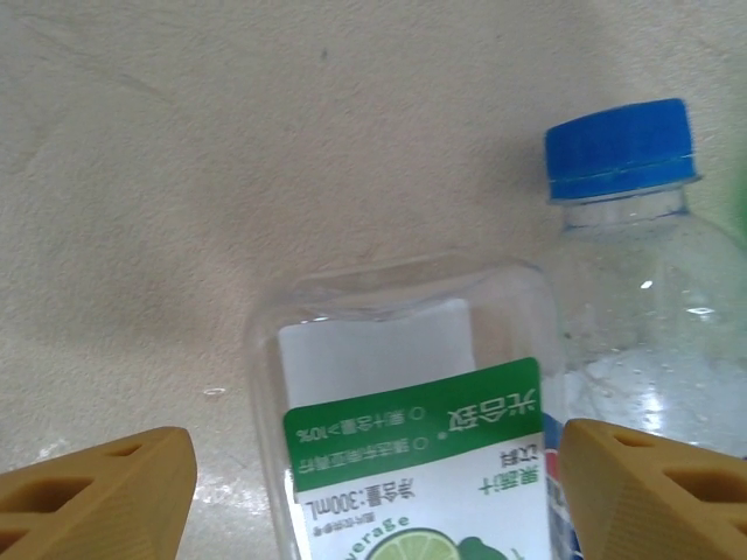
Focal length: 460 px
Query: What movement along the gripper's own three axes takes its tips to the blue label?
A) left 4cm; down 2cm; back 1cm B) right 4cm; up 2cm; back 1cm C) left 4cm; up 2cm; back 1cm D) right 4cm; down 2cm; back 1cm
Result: D) right 4cm; down 2cm; back 1cm
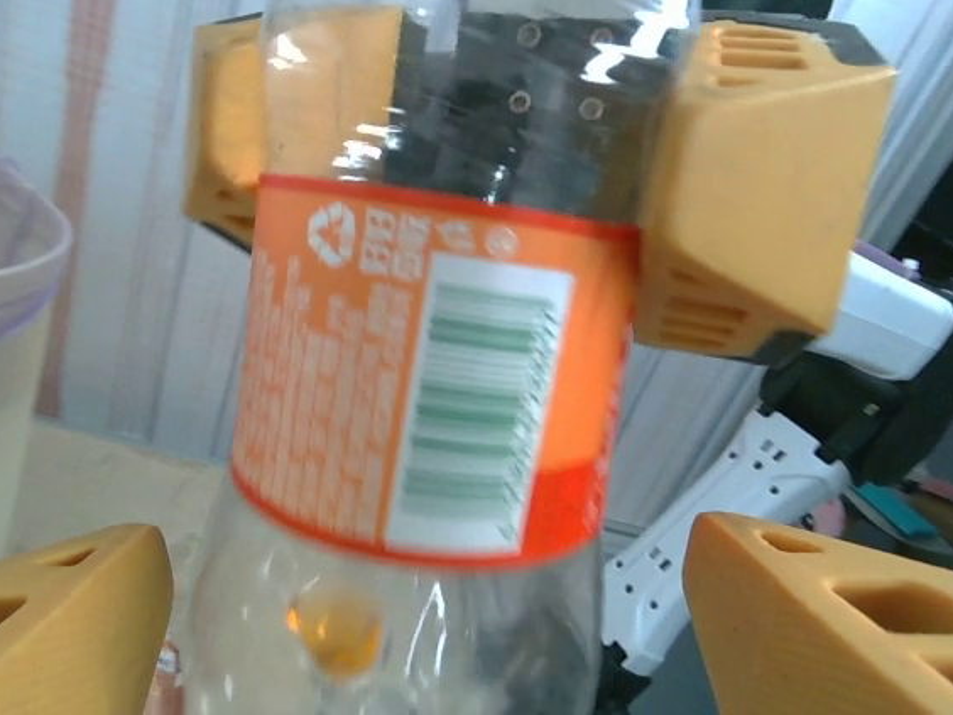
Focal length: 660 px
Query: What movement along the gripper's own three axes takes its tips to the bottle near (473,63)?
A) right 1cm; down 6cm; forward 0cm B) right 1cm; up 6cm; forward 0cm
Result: B) right 1cm; up 6cm; forward 0cm
